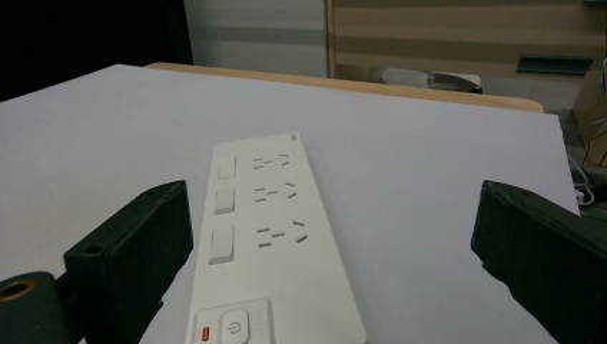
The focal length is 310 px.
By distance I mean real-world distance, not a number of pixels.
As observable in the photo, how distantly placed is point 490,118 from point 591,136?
1463mm

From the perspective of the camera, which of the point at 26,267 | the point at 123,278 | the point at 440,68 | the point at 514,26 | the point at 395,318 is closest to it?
the point at 123,278

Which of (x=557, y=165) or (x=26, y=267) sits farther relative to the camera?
(x=557, y=165)

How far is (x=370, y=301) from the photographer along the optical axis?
7.16 inches

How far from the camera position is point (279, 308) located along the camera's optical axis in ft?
0.51

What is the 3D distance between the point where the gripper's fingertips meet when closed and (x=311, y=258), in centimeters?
8.1

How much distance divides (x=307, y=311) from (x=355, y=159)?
0.18m

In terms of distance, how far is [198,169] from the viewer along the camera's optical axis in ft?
1.03

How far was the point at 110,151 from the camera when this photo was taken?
0.36 m

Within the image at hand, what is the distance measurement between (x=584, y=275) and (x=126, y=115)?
1.654 ft

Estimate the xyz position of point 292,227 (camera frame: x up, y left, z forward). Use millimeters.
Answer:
(-36, 7, 203)

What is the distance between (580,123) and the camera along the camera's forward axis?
156.7 cm

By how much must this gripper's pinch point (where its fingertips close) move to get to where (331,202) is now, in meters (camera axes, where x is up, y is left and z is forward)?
(-0.019, -0.015, 0.144)

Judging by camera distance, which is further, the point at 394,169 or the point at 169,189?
the point at 394,169

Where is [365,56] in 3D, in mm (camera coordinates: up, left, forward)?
(555, -303, 1500)

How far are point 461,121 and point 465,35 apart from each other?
1151 mm

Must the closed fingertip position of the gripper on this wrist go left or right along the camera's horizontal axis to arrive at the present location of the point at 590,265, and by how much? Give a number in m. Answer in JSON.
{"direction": "right", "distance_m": 0.047}

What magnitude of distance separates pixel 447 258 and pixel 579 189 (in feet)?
4.29

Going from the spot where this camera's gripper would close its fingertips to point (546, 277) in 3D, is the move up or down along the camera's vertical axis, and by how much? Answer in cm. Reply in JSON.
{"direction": "down", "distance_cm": 1.7}

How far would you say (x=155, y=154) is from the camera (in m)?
0.35

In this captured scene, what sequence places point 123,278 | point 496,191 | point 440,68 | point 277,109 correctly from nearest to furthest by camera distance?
point 123,278
point 496,191
point 277,109
point 440,68

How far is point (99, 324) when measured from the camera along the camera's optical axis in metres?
0.06

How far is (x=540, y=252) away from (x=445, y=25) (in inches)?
57.70

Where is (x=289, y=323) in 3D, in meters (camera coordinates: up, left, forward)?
(-0.073, 0.006, 0.149)

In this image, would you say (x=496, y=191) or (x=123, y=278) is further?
(x=496, y=191)

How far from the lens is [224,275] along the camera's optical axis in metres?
0.17

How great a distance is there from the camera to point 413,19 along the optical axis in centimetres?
132.5
